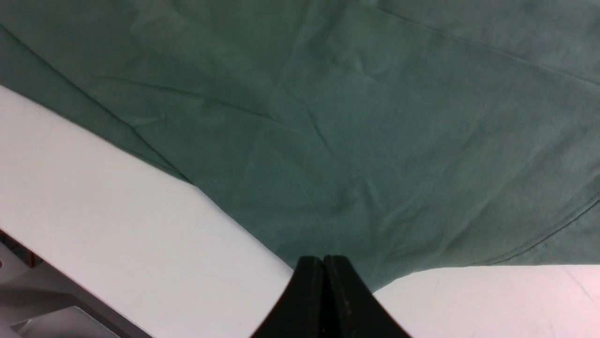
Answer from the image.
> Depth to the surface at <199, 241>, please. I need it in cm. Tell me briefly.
The camera is separated from the surface at <199, 241> by 31.0 cm.
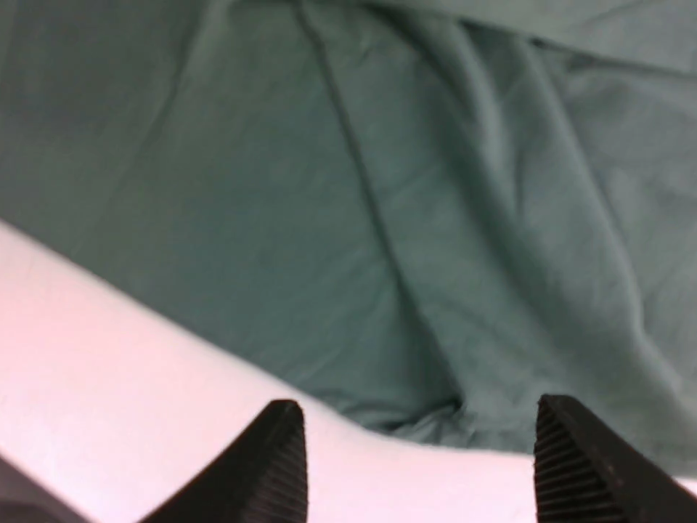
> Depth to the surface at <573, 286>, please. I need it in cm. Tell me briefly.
The camera is separated from the surface at <573, 286> by 32.1 cm.
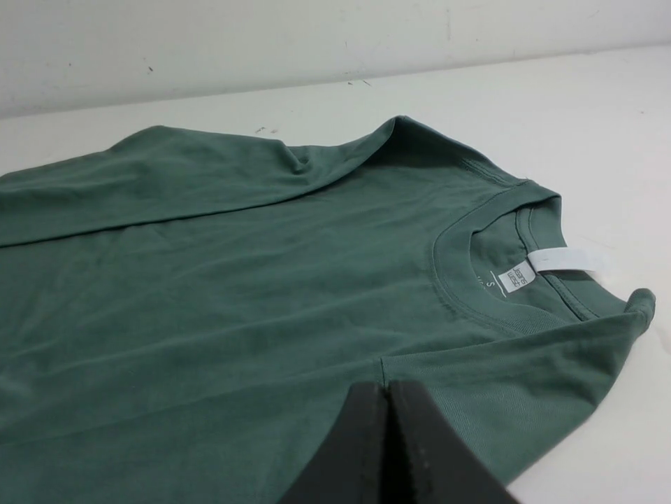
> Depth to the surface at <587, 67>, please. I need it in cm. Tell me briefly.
The camera is separated from the surface at <587, 67> by 71.1 cm.
